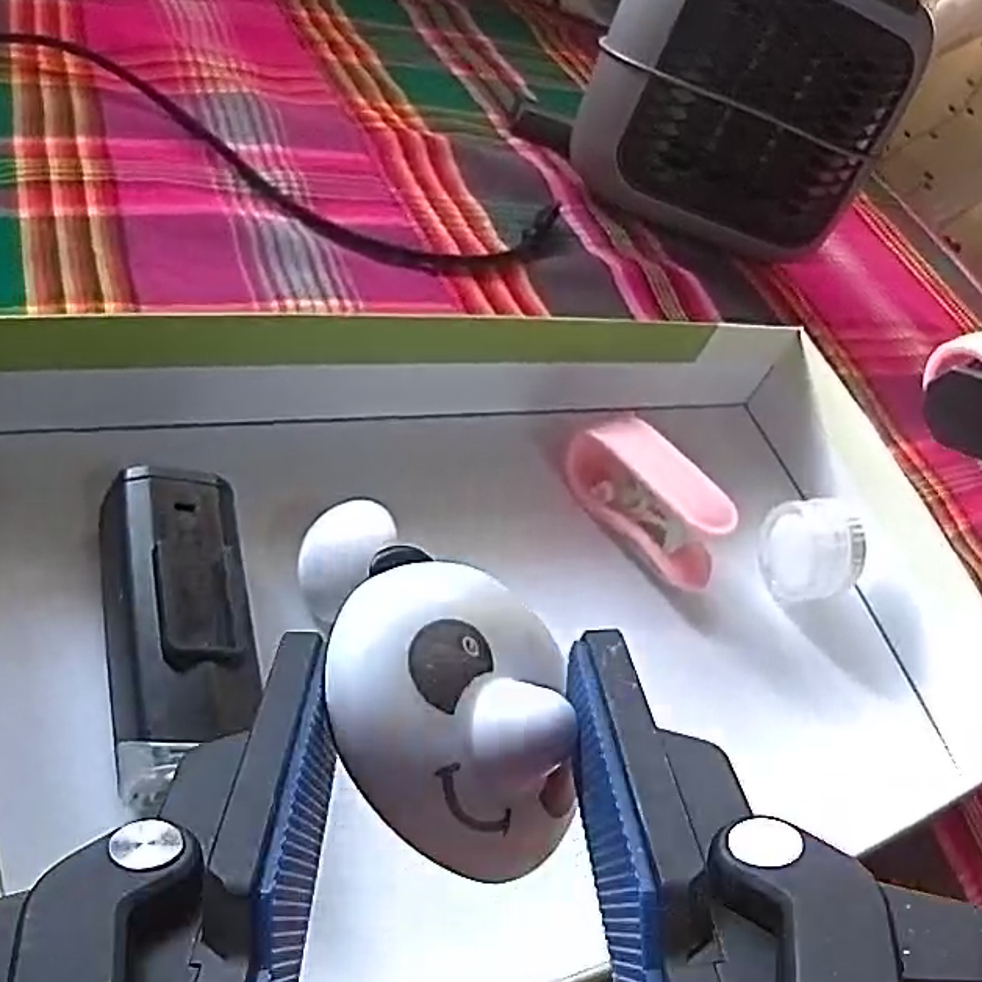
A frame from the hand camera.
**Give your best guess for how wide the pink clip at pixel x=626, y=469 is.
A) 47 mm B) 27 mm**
B) 27 mm

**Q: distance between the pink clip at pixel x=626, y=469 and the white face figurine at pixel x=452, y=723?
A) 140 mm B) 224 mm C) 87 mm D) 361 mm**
A) 140 mm

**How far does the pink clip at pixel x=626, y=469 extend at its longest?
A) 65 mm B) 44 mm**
B) 44 mm

